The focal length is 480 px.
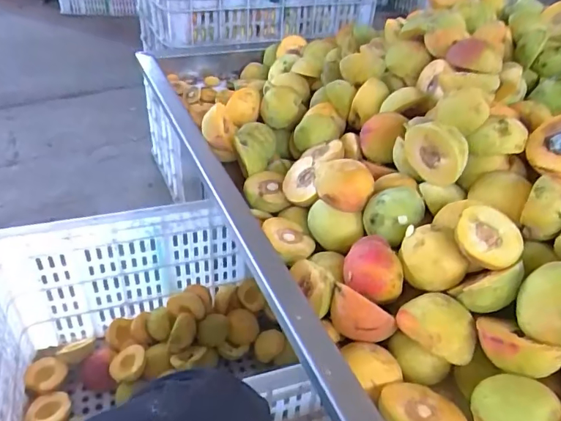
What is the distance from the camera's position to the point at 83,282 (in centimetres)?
81.9

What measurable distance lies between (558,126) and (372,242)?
21.0 centimetres

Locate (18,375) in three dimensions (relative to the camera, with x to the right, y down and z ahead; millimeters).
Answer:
(-411, 259, 776)

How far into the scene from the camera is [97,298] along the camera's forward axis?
851 mm

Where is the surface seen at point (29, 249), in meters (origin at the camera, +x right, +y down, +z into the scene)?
(-0.379, 0.059, 0.741)

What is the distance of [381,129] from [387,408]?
316mm

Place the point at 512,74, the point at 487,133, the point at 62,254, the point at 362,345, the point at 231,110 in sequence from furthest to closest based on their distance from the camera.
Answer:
the point at 62,254
the point at 231,110
the point at 512,74
the point at 487,133
the point at 362,345

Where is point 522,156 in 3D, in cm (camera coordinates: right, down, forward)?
(23.9, -5.3, 47.0)

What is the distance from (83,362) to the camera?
83.7cm

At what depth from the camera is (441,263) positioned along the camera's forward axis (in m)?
0.408

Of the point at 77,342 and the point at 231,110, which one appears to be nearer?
the point at 231,110

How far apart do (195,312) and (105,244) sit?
0.191m

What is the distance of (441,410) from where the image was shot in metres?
0.360

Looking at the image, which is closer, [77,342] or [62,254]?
[62,254]

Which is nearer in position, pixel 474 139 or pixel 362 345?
pixel 362 345

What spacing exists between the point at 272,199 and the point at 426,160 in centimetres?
18.0

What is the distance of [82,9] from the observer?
2.528 metres

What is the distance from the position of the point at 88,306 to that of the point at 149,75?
0.411 metres

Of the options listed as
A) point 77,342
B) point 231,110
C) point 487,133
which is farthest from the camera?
point 77,342

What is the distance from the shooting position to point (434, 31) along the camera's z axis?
0.608 m

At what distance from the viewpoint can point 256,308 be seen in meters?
0.920

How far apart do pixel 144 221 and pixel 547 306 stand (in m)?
0.602

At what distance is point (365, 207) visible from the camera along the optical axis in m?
0.478
